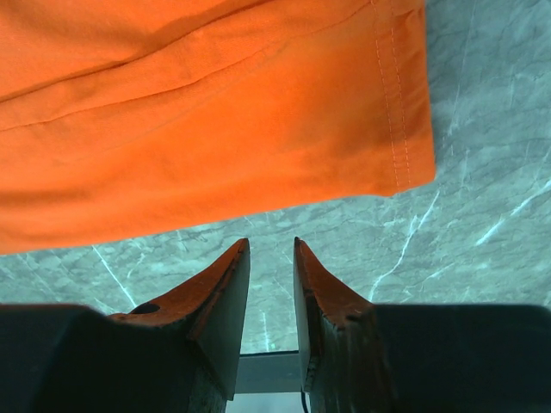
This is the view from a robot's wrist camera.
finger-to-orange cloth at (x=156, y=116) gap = 8 cm.
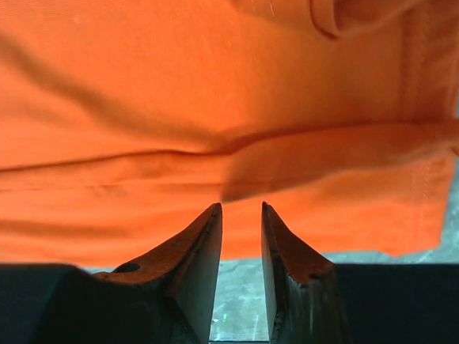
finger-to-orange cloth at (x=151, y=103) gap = 6 cm.
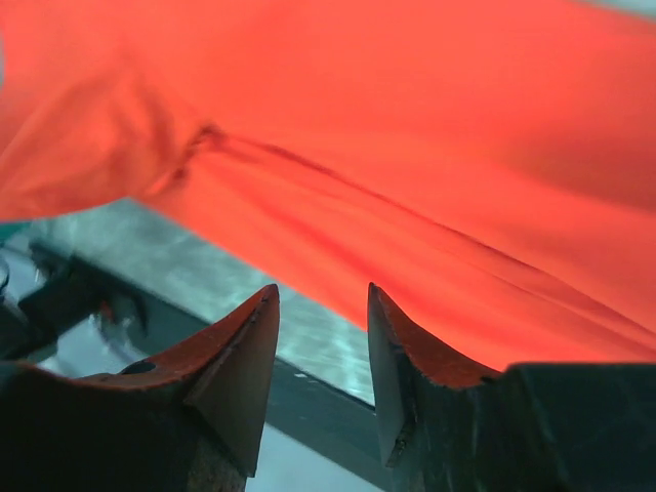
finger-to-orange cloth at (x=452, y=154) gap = 10 cm.
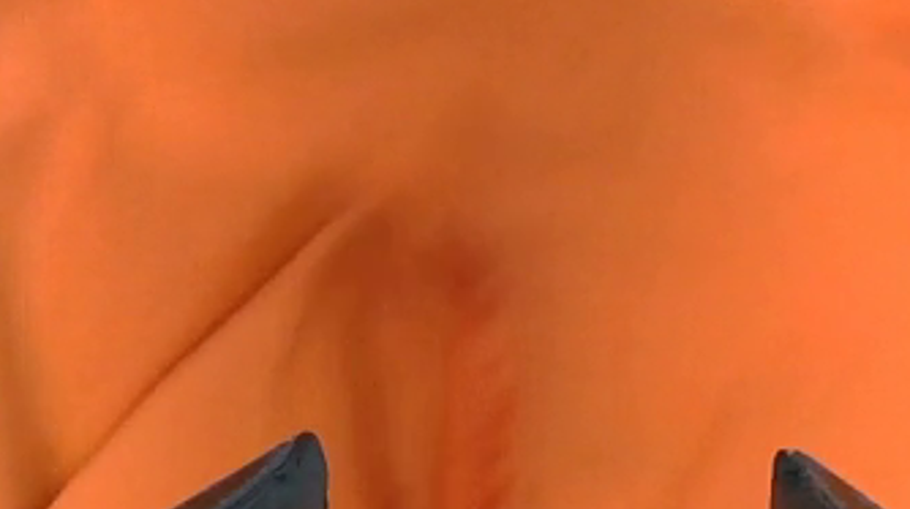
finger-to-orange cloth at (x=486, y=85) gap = 12 cm.
